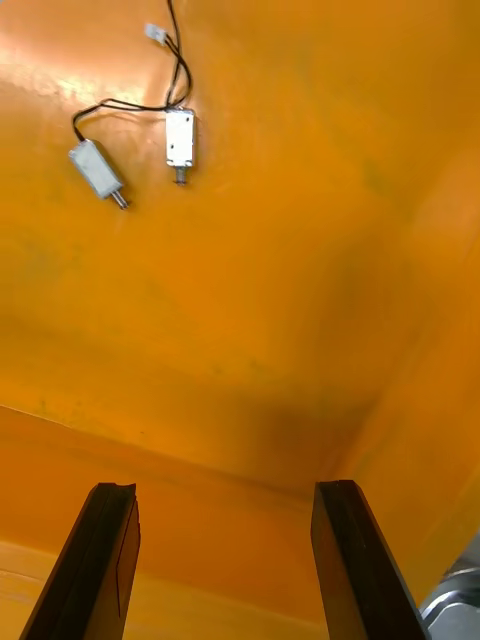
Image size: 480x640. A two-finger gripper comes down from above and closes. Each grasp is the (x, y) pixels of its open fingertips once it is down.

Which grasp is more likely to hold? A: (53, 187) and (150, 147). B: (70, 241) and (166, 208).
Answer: A

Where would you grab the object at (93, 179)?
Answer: [[75, 199], [140, 154]]

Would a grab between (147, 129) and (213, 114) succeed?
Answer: Yes

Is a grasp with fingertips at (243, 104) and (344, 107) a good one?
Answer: No

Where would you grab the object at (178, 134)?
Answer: [[143, 148], [222, 150]]

